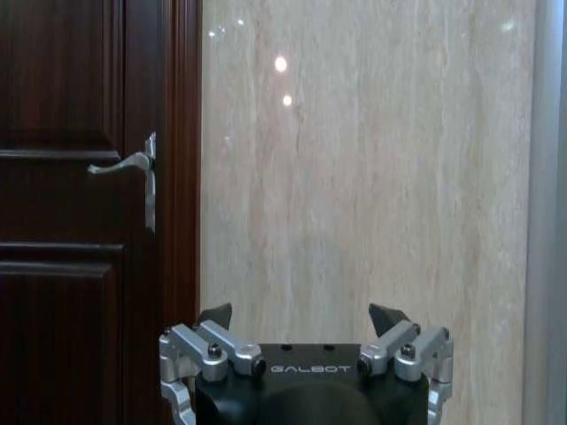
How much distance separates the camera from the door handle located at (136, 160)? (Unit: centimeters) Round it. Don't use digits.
Fifty centimetres.
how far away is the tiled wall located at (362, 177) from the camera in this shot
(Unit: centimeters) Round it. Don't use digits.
Forty-three centimetres.
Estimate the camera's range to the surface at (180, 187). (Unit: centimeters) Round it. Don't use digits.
Forty-three centimetres.
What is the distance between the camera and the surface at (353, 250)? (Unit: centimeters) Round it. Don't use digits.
Forty-four centimetres.
